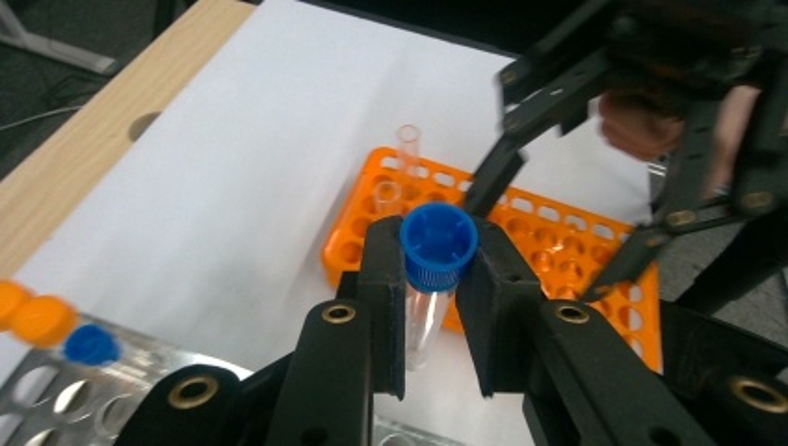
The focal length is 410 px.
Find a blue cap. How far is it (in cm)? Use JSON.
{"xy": [439, 236], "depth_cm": 9.5}
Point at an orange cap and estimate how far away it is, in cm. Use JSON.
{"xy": [45, 318], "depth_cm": 17.1}
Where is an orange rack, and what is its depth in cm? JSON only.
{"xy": [567, 240], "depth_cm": 31.7}
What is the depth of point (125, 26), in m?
1.48
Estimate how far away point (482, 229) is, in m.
0.10
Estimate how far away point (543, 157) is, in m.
0.42
